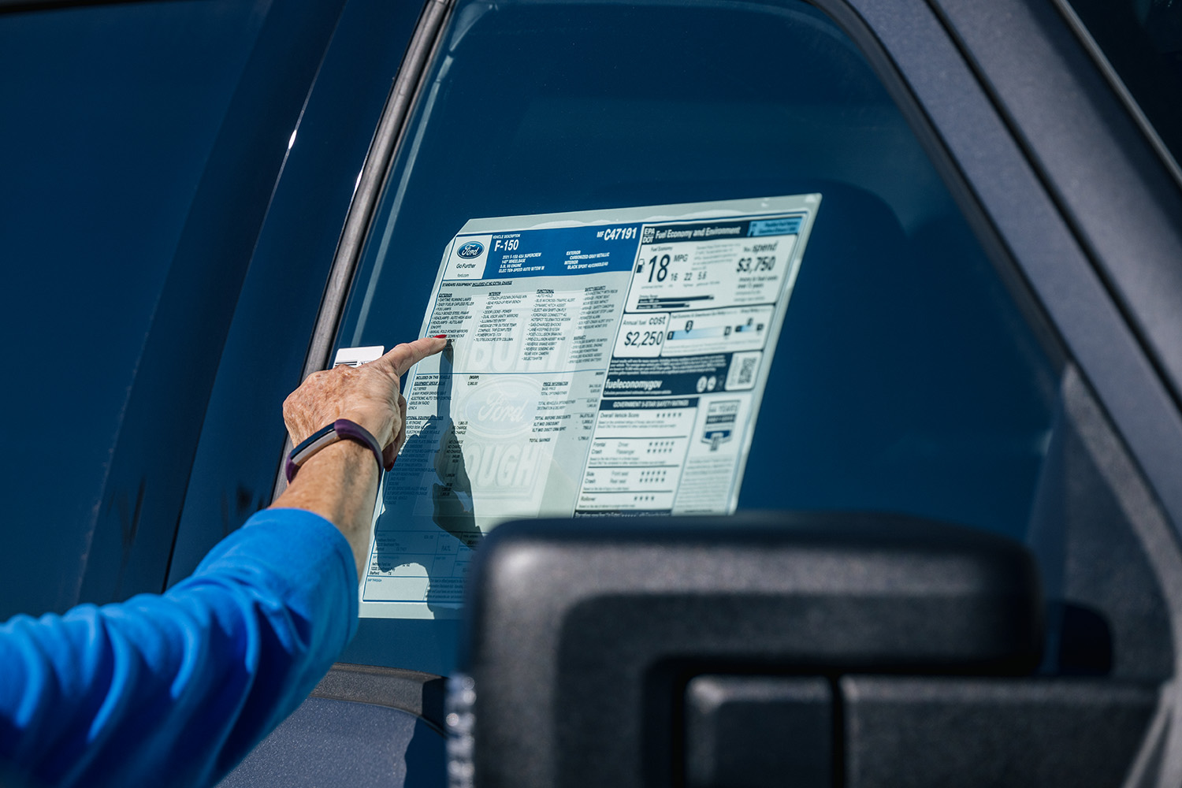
**depth of the purple bracelet at <328, 440>**
About 94.6 centimeters from the camera.

